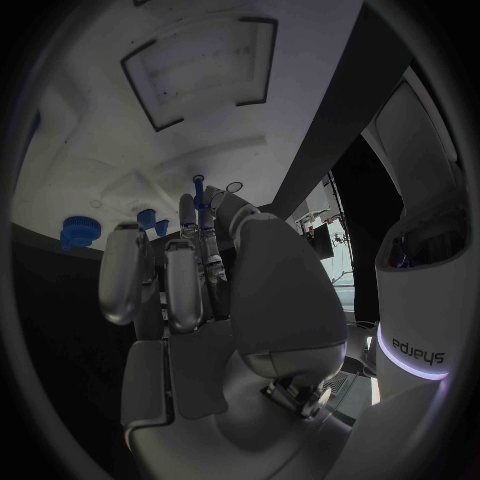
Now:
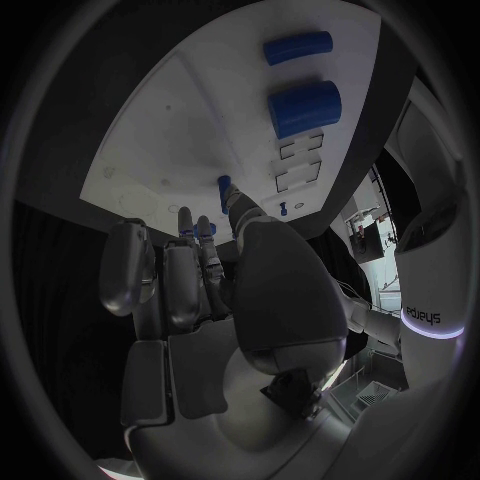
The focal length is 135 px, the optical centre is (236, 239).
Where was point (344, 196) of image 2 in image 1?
[306, 185]
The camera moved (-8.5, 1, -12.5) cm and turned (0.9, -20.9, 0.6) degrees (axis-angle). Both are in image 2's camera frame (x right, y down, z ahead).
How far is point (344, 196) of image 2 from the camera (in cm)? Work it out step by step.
Same point in image 1: (306, 185)
Lens distortion: too large to triangulate
Depth ≈ 30.5 cm
